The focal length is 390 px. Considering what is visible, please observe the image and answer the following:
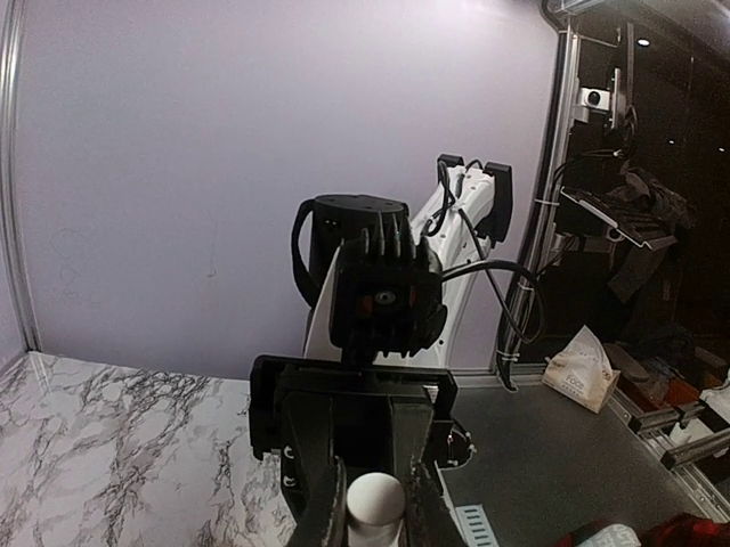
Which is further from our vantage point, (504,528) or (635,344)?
(635,344)

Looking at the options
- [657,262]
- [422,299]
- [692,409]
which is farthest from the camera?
[657,262]

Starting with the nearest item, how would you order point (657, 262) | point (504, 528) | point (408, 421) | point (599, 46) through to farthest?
point (408, 421)
point (504, 528)
point (599, 46)
point (657, 262)

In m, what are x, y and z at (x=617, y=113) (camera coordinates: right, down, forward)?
(0.419, -0.287, 0.524)

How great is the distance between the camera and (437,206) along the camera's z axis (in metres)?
0.409

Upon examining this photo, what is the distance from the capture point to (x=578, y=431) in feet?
1.936

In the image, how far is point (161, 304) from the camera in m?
0.634

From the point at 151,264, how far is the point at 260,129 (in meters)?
0.306

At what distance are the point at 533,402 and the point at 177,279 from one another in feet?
2.281

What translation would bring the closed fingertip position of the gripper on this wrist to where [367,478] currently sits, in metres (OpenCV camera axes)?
(-0.002, -0.008, -0.012)

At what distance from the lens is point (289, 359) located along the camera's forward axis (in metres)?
0.182

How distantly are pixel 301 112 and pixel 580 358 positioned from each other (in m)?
0.683

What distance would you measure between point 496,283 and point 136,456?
662 mm

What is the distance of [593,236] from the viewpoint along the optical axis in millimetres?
679

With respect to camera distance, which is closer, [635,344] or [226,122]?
[226,122]

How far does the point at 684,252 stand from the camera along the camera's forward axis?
47.16 inches

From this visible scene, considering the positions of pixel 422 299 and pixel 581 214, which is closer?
pixel 422 299

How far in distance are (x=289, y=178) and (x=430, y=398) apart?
0.499 m

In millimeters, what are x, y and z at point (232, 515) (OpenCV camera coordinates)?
(-166, 277, 378)

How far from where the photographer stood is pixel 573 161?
0.598 metres

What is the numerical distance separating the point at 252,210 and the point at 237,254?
81 mm

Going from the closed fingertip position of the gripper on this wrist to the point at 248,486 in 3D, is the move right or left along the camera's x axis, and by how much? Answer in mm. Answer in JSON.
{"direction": "left", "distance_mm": 159}

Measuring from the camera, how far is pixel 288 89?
539 millimetres

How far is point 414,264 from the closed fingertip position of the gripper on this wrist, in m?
0.068

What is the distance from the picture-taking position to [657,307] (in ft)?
4.103

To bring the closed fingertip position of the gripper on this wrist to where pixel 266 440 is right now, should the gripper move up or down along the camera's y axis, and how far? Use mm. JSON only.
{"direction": "down", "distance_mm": 27}

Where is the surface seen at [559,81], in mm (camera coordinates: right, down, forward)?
(330, -352, 562)
